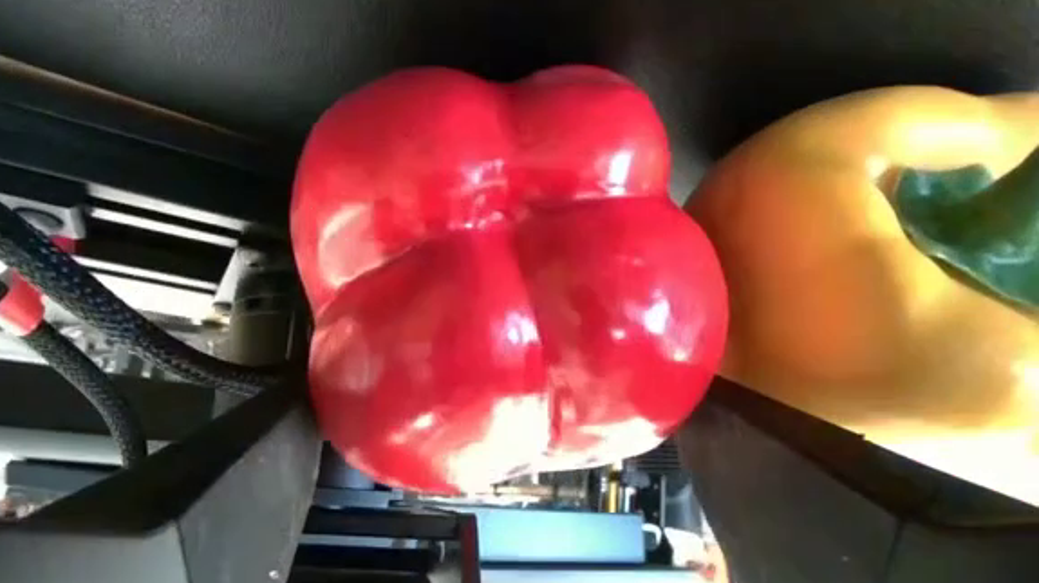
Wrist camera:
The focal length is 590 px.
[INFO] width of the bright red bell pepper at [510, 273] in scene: 60 mm.
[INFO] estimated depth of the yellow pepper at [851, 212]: 91 mm.
